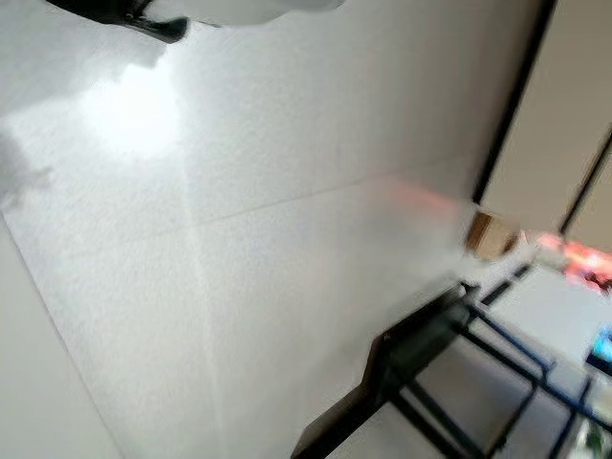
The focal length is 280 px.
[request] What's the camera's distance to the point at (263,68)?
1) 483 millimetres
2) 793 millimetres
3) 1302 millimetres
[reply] 1)
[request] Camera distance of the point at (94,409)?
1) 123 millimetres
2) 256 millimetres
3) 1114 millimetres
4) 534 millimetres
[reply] 4)
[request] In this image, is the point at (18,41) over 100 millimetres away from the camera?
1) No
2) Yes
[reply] 2)
